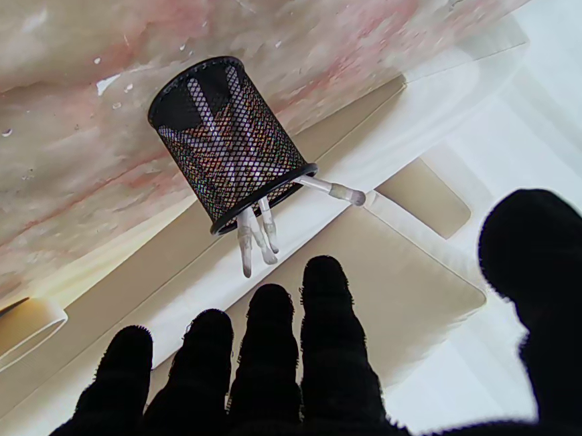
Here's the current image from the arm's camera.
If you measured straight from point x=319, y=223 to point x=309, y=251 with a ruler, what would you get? around 42 millimetres
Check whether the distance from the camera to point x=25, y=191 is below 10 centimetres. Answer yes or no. no
